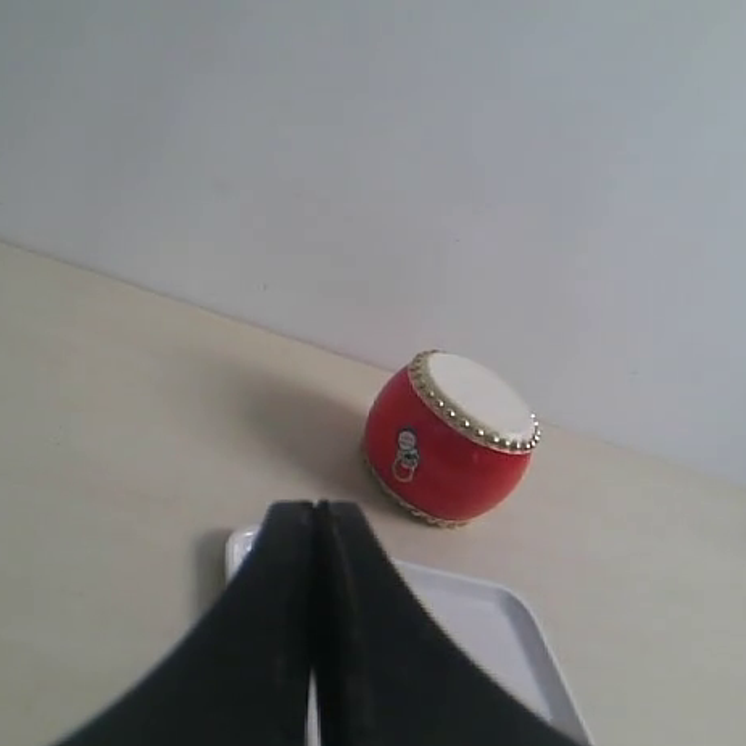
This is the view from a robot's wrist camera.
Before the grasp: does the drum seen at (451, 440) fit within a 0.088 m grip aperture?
nope

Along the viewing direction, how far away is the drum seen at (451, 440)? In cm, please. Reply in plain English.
In camera coordinates, the drum seen at (451, 440) has a depth of 60.5 cm.

